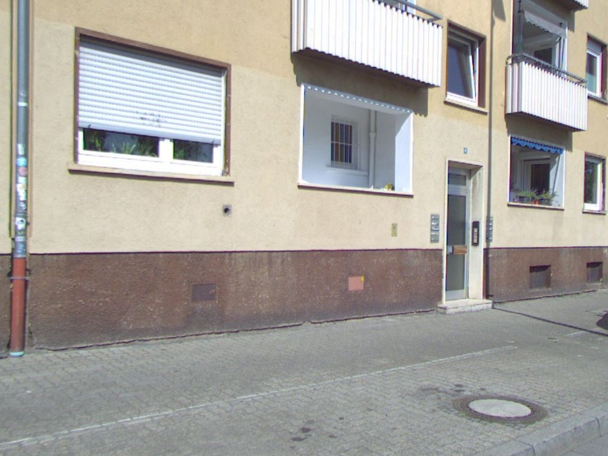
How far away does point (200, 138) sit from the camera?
24.6 ft

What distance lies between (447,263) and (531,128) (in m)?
3.29

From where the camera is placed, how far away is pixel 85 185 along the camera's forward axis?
255 inches

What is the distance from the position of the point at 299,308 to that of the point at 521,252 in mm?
6301

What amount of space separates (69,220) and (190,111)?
196 cm

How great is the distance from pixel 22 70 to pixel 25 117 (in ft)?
1.44

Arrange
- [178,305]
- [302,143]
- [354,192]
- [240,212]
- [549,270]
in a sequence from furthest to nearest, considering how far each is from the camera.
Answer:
[549,270], [354,192], [302,143], [240,212], [178,305]

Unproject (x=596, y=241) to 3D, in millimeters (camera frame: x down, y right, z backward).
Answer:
(327, 7391, -15096)

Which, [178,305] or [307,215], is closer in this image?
[178,305]

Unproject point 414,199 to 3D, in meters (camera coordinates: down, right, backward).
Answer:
(-0.47, 1.88, -10.19)

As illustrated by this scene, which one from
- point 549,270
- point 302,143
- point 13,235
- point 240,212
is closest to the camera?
point 13,235

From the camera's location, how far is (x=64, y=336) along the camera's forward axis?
248 inches

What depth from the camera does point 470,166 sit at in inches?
458

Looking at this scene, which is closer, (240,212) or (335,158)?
(240,212)

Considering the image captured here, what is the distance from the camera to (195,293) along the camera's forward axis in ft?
24.2

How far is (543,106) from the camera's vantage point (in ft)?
40.4

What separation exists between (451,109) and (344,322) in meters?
4.44

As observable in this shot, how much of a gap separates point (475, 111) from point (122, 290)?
7.52 m

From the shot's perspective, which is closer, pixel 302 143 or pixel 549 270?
pixel 302 143

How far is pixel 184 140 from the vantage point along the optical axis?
24.9 feet

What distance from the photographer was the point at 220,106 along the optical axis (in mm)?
7695

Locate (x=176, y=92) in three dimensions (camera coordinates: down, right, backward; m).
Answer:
(-1.55, -1.51, -7.28)

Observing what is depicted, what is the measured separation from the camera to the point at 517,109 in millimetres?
12054
